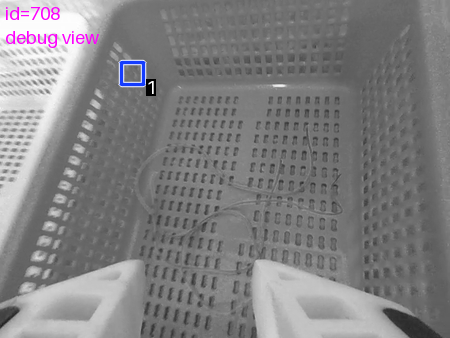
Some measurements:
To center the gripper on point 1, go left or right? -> That's left.
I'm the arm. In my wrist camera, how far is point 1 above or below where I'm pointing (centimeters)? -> You need 1.3 centimetres up.
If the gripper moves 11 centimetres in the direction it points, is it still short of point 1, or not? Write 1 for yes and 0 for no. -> 1
